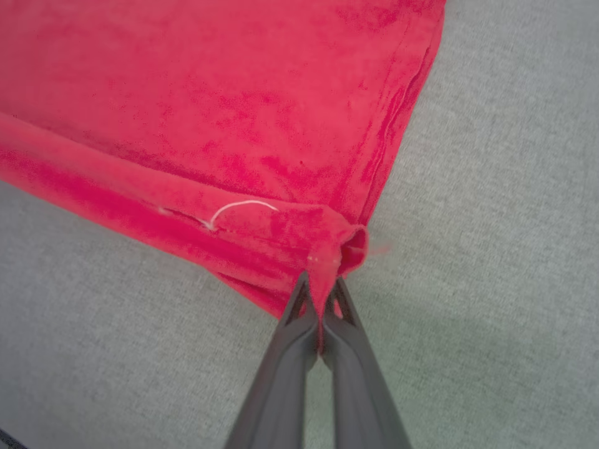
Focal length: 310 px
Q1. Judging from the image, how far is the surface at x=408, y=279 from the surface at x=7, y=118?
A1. 24.6 centimetres

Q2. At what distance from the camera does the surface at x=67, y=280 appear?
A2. 17.6 centimetres

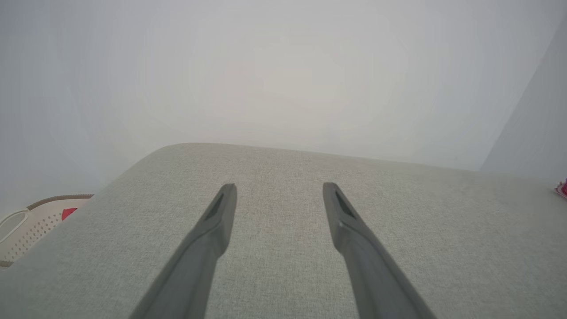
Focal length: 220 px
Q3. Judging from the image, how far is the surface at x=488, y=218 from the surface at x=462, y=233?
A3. 6.1 centimetres

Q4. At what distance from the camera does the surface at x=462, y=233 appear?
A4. 26.1 centimetres

